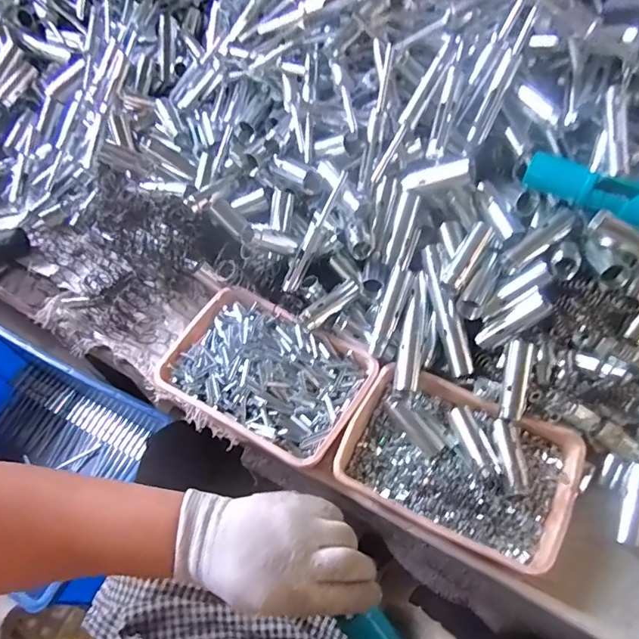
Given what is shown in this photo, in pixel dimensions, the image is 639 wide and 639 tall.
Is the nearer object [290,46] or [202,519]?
[202,519]

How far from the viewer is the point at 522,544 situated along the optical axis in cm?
39.6

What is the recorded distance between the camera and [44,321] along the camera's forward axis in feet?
1.912

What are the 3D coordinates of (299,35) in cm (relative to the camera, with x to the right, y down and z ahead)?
(-2.1, -29.0, 55.3)

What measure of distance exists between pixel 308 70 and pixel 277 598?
50.6 centimetres

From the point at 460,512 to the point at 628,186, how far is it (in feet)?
1.028

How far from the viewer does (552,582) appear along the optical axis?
0.392 meters

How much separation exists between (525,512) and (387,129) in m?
0.387

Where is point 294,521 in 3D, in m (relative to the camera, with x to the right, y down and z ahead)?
(-0.016, 0.135, 0.299)

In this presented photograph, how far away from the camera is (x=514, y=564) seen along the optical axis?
1.223 ft

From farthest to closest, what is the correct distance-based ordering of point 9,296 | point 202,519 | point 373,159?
1. point 9,296
2. point 373,159
3. point 202,519

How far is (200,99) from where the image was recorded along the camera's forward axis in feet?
2.053

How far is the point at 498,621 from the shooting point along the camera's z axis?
406 mm

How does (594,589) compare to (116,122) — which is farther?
(116,122)

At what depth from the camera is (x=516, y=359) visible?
0.435 metres

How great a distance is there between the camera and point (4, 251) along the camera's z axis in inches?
25.18

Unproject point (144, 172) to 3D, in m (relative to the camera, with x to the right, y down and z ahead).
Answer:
(-0.199, -0.160, 0.581)

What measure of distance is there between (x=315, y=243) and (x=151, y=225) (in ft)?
0.682

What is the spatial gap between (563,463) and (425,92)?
1.224 ft

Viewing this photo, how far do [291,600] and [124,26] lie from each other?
28.26 inches

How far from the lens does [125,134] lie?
623 millimetres

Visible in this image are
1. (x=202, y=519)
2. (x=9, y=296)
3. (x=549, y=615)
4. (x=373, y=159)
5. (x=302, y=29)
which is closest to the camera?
(x=202, y=519)

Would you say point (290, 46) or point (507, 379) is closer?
point (507, 379)
